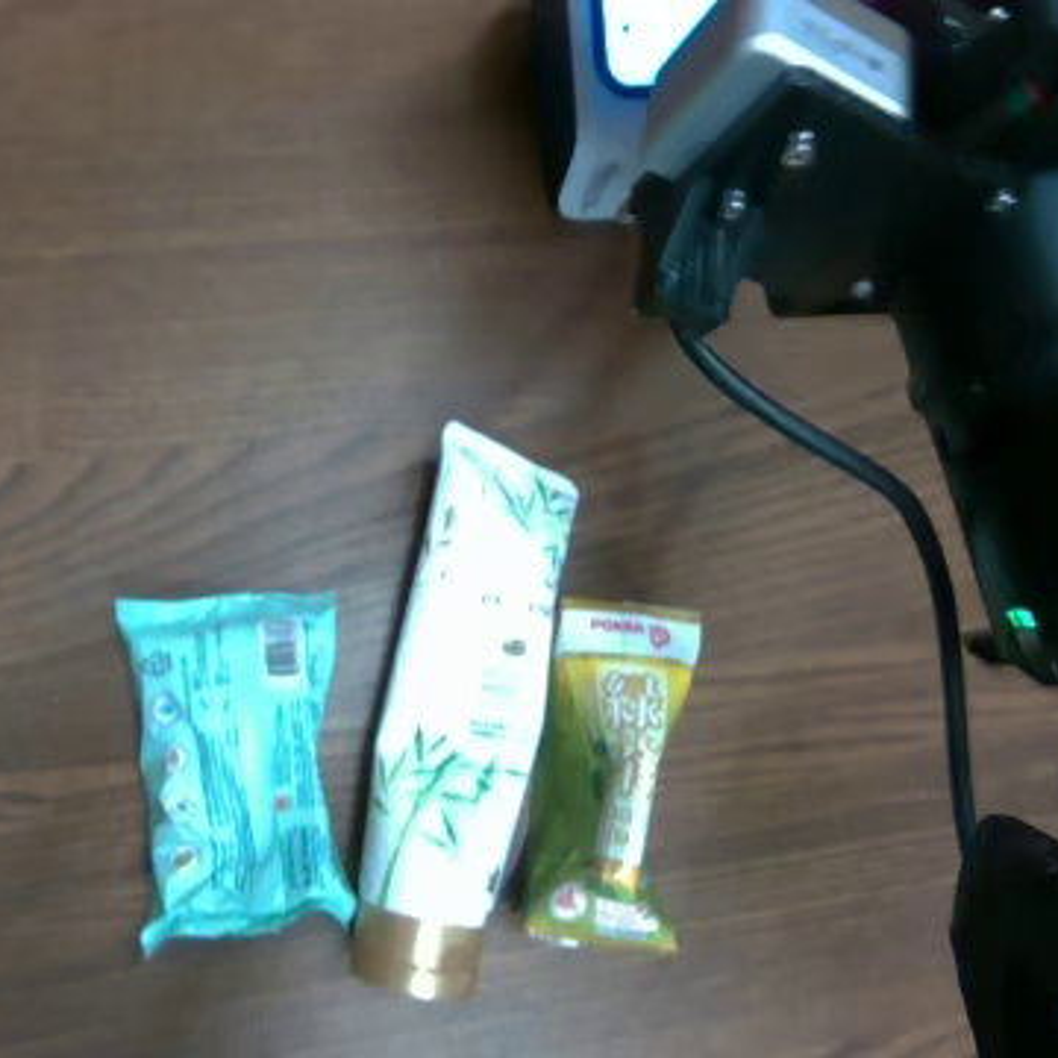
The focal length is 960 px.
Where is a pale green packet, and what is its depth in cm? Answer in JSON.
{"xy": [230, 650], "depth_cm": 36.7}
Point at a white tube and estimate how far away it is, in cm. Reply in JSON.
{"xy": [465, 703], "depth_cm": 36.6}
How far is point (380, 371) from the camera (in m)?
0.421
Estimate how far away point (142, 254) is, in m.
0.414
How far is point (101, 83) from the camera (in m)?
0.425
